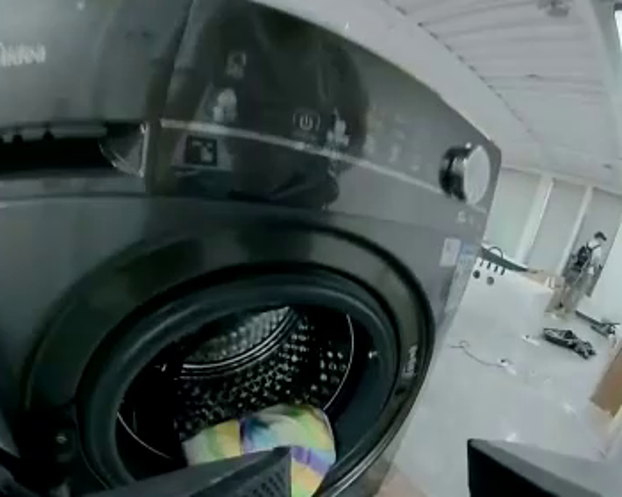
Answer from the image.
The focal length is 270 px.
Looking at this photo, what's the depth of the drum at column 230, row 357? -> ~0.685 metres
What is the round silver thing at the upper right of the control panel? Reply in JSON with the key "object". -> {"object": "control knob"}
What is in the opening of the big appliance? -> A multicolored cloth
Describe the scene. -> A dark washing machine fills most of the view, with its door opening showing a perforated metal interior and a colorful cloth. Two dark gripper jaws reach in from the bottom edge. Behind, on the right, is a bright white room with a person standing in the distance and some items on the floor.
